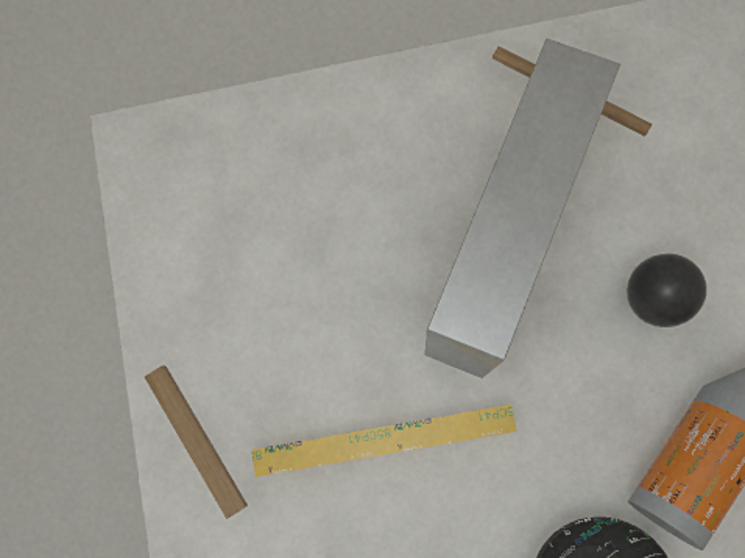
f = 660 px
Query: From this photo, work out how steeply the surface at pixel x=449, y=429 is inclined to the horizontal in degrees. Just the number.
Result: 0
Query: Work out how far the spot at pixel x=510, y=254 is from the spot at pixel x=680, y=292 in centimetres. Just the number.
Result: 19
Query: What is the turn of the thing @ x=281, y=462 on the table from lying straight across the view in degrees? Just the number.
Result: 10
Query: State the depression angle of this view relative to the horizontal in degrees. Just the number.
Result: 76
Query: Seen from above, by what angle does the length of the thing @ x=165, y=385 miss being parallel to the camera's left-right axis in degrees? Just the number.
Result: 58
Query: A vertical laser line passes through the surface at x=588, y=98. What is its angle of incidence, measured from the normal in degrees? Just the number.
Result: 0
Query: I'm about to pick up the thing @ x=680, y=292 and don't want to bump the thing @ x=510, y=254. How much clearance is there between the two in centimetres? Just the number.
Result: 9
